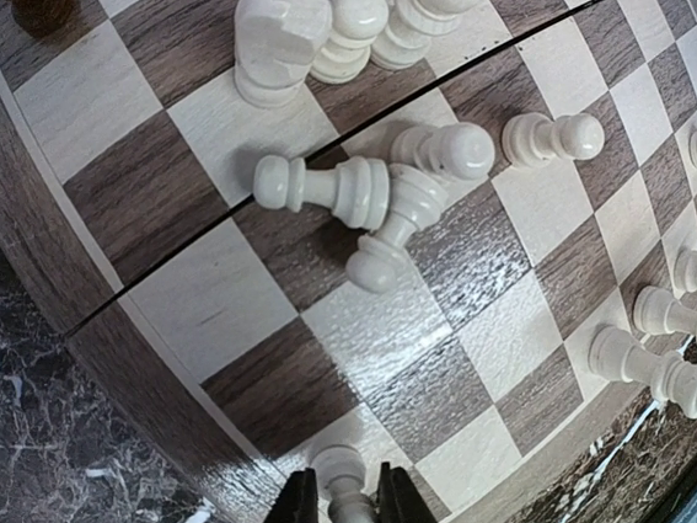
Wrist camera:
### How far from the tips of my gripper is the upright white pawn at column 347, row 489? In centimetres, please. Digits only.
0.3

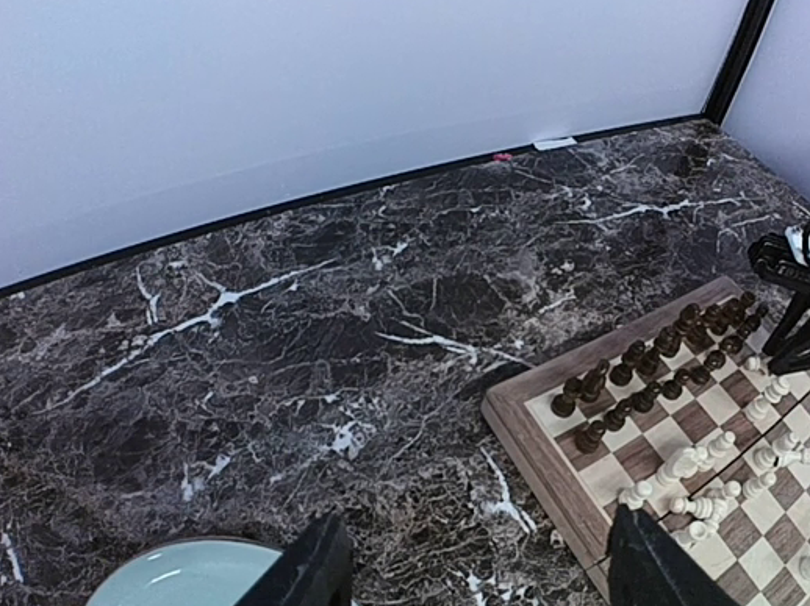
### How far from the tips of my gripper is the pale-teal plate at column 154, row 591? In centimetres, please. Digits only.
27.8

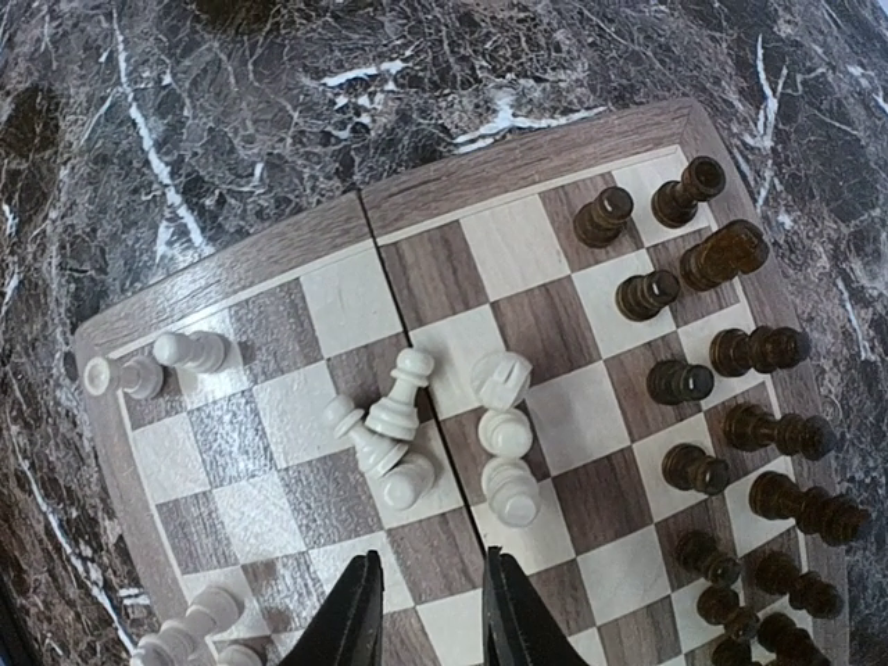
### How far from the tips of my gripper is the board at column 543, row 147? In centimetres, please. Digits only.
14.2

